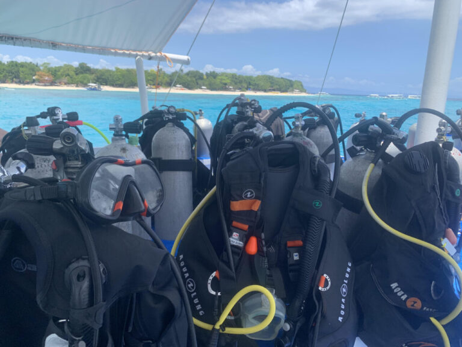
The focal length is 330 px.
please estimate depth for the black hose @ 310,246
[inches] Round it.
36 inches
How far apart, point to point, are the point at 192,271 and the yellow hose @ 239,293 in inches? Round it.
7 inches
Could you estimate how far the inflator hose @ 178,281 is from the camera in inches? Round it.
27 inches
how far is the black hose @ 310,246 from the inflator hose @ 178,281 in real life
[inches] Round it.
16 inches
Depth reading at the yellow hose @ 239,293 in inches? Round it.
34 inches
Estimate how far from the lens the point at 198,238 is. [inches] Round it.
40 inches
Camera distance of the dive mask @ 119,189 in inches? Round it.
24 inches
